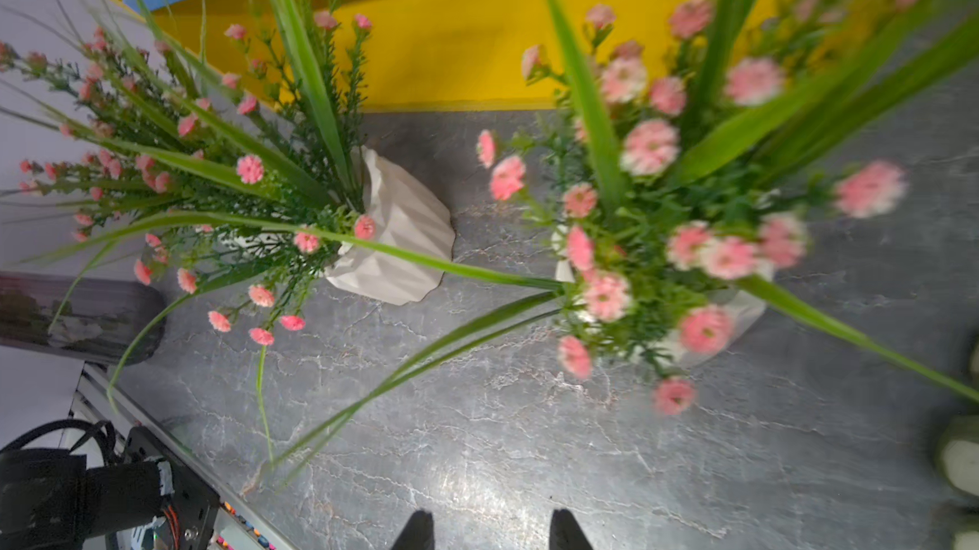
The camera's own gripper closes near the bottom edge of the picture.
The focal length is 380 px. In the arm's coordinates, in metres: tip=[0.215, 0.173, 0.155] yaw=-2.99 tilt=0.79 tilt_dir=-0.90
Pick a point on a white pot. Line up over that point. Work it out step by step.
White pot: at (412, 216)
Where the gripper would land: (599, 461)
Error right in the picture ~ -0.104 m
Error up in the picture ~ 0.144 m
Picture right, in the arm's axes = (cos(yaw), sin(yaw)) = (cos(-2.99), sin(-2.99)) = (-0.989, -0.151)
Picture up, in the arm's axes = (-sin(yaw), cos(yaw)) = (0.151, -0.989)
Move = error right * picture right + error up * picture up = -0.104 * (-0.989, -0.151) + 0.144 * (0.151, -0.989) = (0.125, -0.127) m
New position = tip + move = (0.215, 0.173) + (0.125, -0.127) = (0.340, 0.046) m
Distance to move = sqrt(0.125**2 + (-0.127)**2) = 0.178 m
Lined up already (within 0.02 m)? 0.178 >= 0.02, so no
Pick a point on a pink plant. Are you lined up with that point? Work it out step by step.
Pink plant: at (650, 147)
Where the gripper would land: (599, 461)
Error right in the picture ~ 0.044 m
Error up in the picture ~ 0.085 m
Picture right, in the arm's axes = (cos(yaw), sin(yaw)) = (cos(-2.99), sin(-2.99)) = (-0.989, -0.151)
Picture up, in the arm's axes = (-sin(yaw), cos(yaw)) = (0.151, -0.989)
Move = error right * picture right + error up * picture up = 0.044 * (-0.989, -0.151) + 0.085 * (0.151, -0.989) = (-0.031, -0.091) m
New position = tip + move = (0.215, 0.173) + (-0.031, -0.091) = (0.184, 0.082) m
Distance to move = sqrt((-0.031)**2 + (-0.091)**2) = 0.096 m
Lined up (within 0.02 m)? 0.096 >= 0.02, so no
